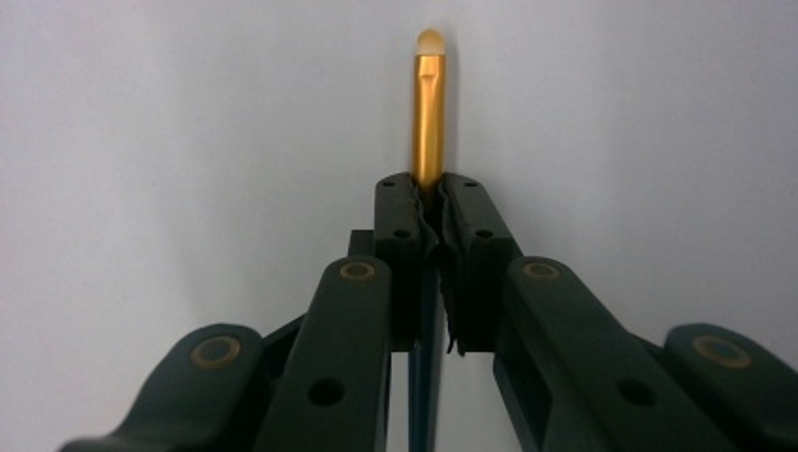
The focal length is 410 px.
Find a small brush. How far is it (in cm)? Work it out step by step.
Position in the image: (430, 104)
Opposite edges: (427, 193), (430, 31)
Size in the image = sqrt((430 - 427)^2 + (193 - 31)^2) = 162 px
Physical size: about 3.8 cm
Depth = focal length * physical size / size in the image = 410 * 3.8 / 162 = 9.6 cm
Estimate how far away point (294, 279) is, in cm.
11.8
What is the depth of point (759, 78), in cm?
9.0
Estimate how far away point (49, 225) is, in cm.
12.6
